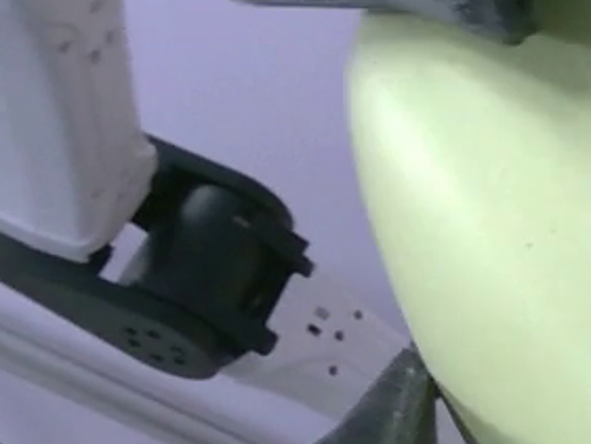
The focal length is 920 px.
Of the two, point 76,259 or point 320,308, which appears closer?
point 76,259

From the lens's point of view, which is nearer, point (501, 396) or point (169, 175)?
point (501, 396)

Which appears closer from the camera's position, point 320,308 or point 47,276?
point 47,276

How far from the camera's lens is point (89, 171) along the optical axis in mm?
411

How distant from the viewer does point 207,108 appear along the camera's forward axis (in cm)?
80.5

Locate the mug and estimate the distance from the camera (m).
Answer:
(583,247), 0.101 m

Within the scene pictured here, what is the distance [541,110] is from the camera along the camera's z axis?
110 millimetres

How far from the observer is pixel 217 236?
18.44 inches

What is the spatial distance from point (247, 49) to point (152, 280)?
1.204 feet

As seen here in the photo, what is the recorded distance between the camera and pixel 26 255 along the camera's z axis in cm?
45.4

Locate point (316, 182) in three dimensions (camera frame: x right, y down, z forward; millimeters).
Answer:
(21, -34, 810)

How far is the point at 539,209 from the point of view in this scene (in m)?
0.11

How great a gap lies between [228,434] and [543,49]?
2.637 ft

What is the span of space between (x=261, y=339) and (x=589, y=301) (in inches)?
14.61

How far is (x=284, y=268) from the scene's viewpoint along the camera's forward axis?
482 millimetres

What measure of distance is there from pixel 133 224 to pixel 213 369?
8.0 centimetres

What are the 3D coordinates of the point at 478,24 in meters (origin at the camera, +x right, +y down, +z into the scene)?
(0.021, -0.023, 0.106)

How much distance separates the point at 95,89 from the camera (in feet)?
1.25
